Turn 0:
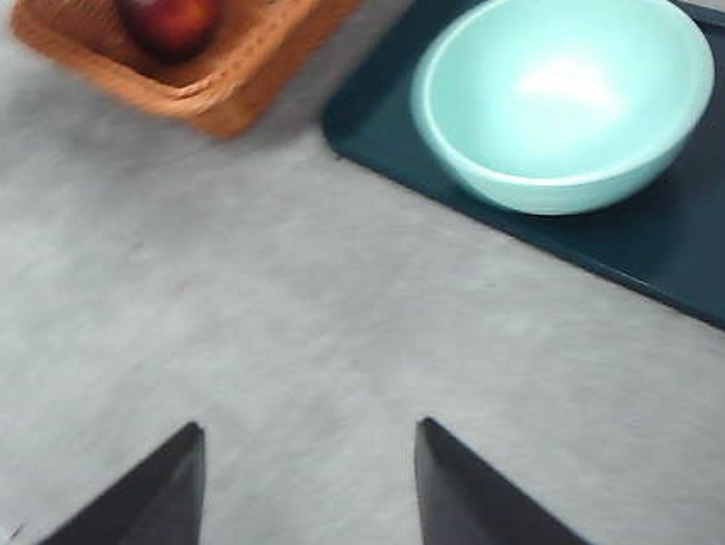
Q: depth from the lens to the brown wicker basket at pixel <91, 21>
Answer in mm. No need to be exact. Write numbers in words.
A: Five hundred millimetres
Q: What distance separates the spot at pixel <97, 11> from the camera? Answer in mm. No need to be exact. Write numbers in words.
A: Five hundred two millimetres
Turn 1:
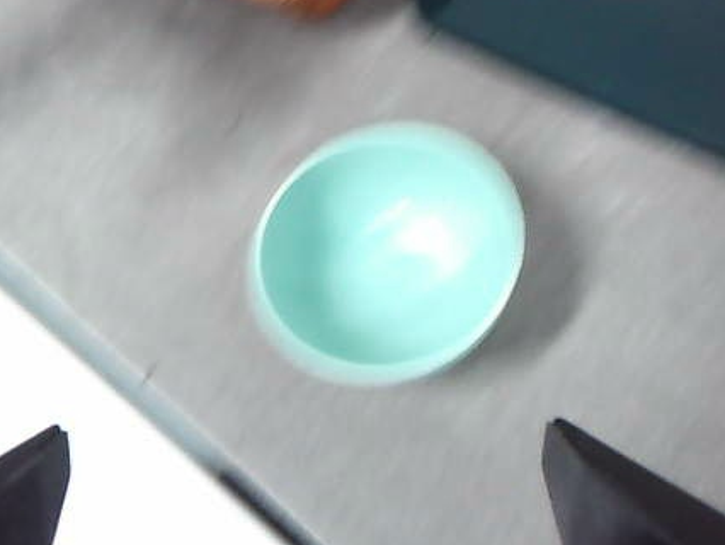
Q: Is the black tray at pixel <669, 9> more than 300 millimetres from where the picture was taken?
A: Yes
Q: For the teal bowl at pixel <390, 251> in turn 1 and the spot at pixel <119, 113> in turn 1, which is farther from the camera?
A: The spot at pixel <119, 113> in turn 1
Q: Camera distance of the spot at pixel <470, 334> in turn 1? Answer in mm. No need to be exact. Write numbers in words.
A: Three hundred twenty-one millimetres
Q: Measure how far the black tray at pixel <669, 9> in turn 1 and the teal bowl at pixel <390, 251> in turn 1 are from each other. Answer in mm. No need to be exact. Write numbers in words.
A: One hundred eighty-six millimetres
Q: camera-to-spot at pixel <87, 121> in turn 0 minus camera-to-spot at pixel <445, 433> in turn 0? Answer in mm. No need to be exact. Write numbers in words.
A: Three hundred seventy-five millimetres
